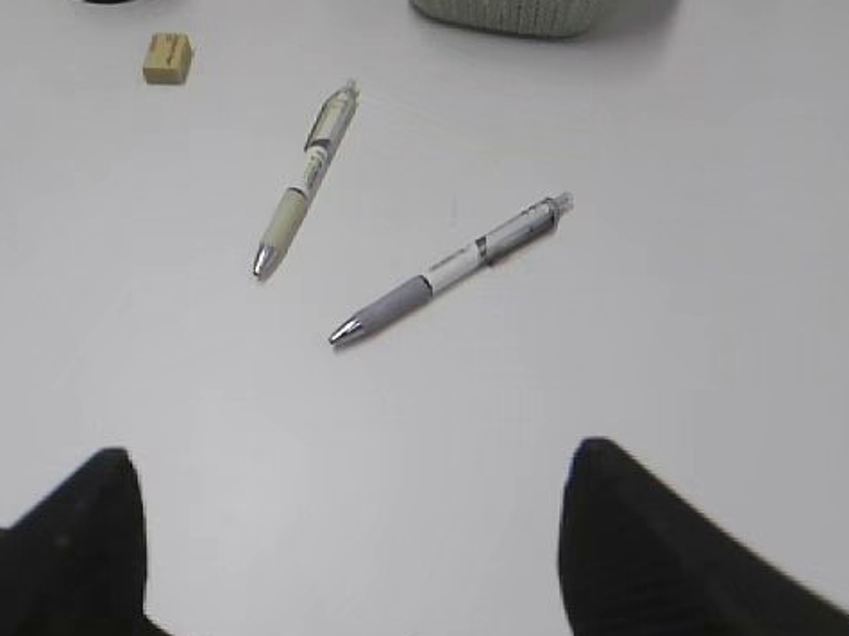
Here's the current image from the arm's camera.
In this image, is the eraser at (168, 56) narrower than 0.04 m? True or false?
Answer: true
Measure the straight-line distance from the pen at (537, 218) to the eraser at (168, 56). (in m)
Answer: ~0.231 m
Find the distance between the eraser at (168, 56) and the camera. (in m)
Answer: ~0.497 m
